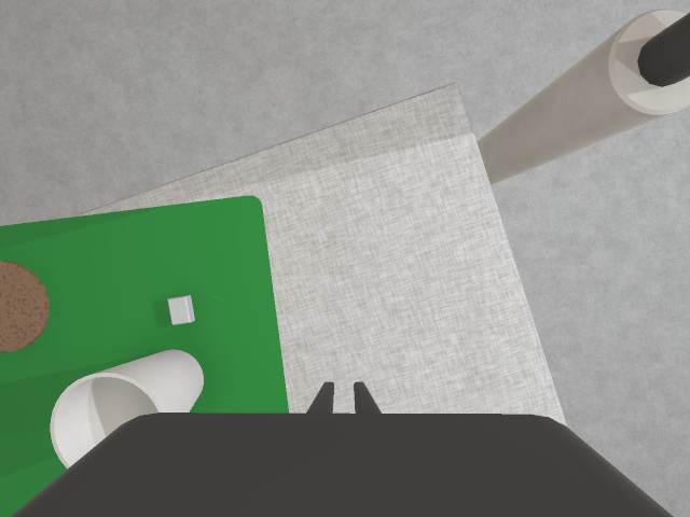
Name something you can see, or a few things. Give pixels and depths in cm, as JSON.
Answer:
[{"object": "block", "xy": [181, 309], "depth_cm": 33.1}, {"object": "cup", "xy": [122, 400], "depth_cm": 31.5}, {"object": "coaster", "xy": [21, 307], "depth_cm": 34.1}]

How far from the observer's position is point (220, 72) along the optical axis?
117.6 cm

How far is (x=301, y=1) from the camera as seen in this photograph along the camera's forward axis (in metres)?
1.159

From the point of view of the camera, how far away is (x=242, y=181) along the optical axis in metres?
0.336

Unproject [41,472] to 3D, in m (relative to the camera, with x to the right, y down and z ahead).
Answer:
(-0.304, 0.214, 0.354)

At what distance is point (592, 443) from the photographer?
1.216m

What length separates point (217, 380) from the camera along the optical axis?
346 millimetres

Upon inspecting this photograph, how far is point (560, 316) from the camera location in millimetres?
1196

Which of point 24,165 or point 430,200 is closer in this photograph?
point 430,200

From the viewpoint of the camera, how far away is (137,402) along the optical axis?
1.077ft

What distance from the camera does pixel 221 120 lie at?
118.3cm

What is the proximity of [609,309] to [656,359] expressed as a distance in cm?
23.4

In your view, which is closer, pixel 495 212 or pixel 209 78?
pixel 495 212

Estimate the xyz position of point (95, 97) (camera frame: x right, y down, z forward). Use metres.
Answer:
(-0.839, -0.542, 1.187)

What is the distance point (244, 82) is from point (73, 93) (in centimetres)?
57.8

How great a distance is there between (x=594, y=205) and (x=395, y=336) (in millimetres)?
1171

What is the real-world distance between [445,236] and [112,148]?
1.282 metres

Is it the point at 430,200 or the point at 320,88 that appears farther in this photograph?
the point at 320,88
